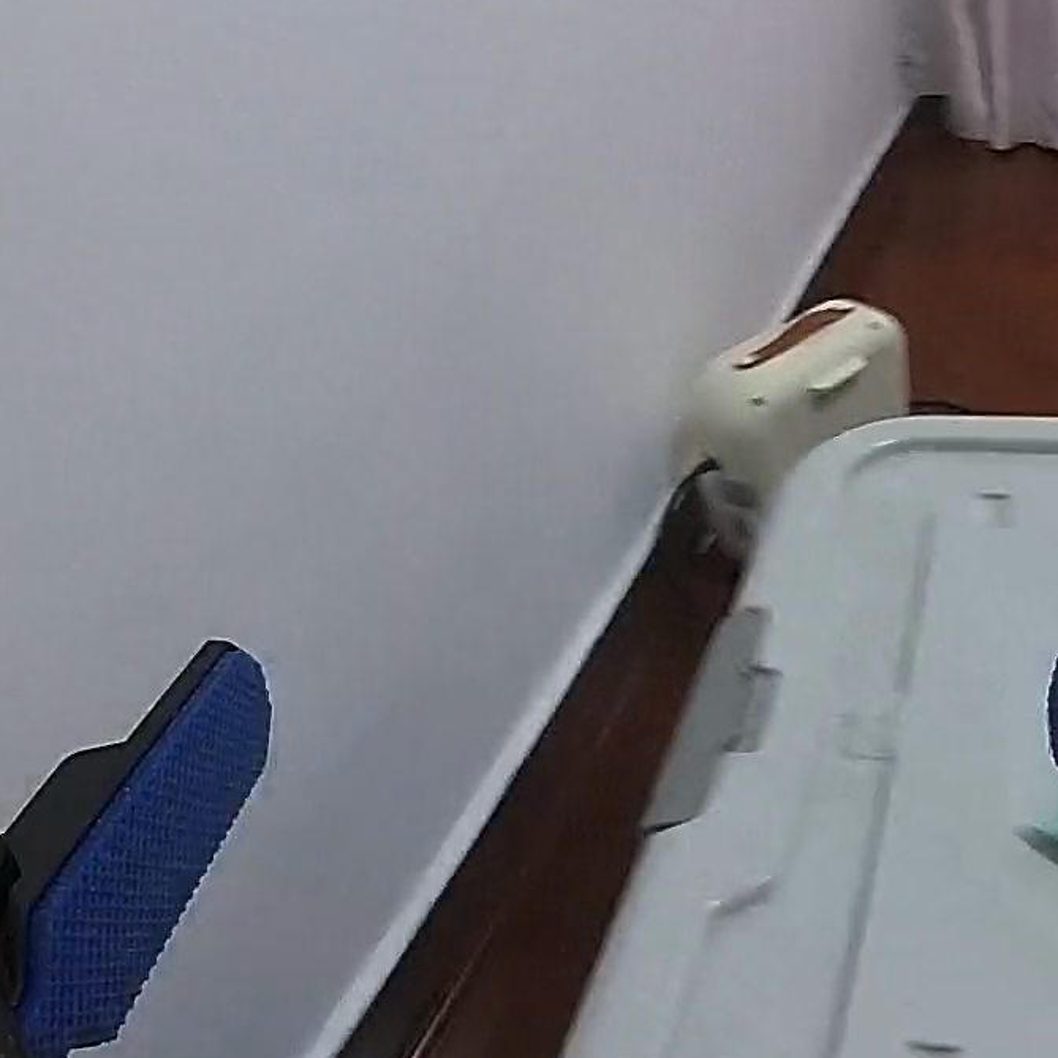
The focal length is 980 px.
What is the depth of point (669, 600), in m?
0.948
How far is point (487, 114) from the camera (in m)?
0.675
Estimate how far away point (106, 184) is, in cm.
39.7
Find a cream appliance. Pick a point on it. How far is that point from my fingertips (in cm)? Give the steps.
Where the fingertips would meet: at (661, 639), depth ≈ 13.1 cm
Cream appliance: at (797, 370), depth ≈ 90.0 cm
Ahead = object depth - fingertip depth = 90.0 - 13.1 = 76.9 cm
Right of the fingertips ≈ 12.5 cm
Down from the fingertips ≈ -4.8 cm
Distance = √(ahead² + right² + down²) = √(76.9² + 12.5² + (-4.8)²) = 78.1 cm
